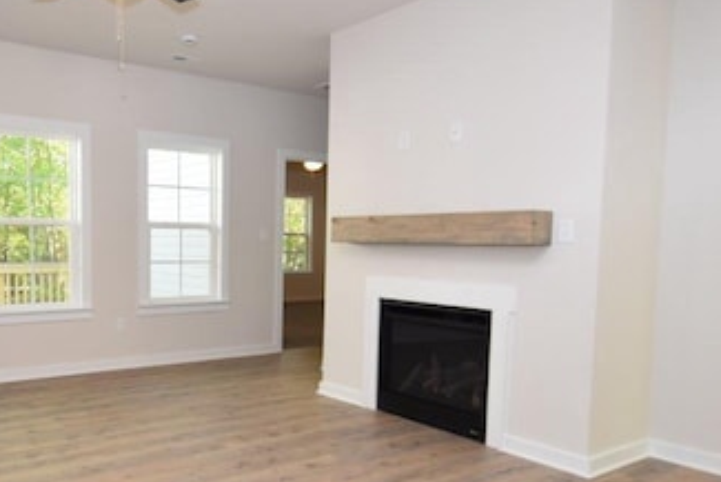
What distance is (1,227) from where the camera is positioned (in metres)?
4.75

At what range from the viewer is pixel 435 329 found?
4.19 m

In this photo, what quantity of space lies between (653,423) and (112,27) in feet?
14.6

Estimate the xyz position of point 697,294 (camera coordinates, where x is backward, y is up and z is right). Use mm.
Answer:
(-3717, -300, 1758)

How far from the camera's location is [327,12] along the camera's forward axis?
4365 millimetres

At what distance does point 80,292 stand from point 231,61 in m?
2.50

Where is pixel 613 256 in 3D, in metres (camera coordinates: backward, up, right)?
(-3.53, -0.09, 1.27)

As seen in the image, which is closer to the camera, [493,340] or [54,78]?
[493,340]

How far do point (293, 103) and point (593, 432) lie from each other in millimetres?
4577

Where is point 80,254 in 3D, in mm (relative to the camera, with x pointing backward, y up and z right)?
(-5171, -118, -2547)

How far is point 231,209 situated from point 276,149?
0.87 meters

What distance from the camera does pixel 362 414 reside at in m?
4.34

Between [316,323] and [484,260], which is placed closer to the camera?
[484,260]

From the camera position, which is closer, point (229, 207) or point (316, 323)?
point (229, 207)

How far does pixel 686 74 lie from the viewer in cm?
378

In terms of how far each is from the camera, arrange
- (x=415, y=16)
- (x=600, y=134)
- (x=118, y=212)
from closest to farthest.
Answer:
1. (x=600, y=134)
2. (x=415, y=16)
3. (x=118, y=212)

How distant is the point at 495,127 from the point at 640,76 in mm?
735

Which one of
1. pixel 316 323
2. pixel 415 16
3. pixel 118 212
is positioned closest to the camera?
pixel 415 16

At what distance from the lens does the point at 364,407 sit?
450 centimetres

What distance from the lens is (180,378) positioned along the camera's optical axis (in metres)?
5.12

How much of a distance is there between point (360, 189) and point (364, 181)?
7 cm

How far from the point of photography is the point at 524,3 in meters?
3.72

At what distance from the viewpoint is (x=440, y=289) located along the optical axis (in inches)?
162
